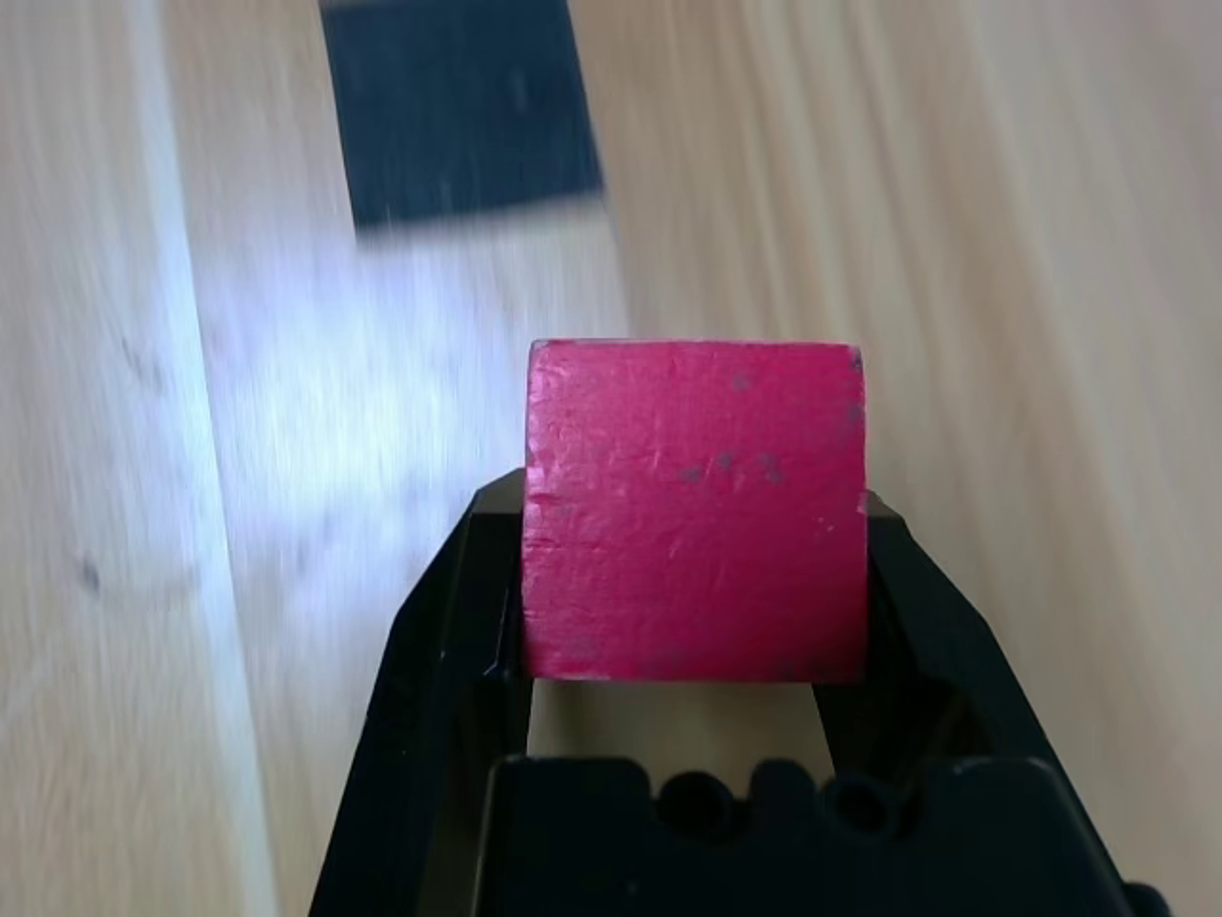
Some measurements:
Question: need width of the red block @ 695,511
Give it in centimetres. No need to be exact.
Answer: 4 cm.

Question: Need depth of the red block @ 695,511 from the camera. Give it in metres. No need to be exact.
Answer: 0.09 m.

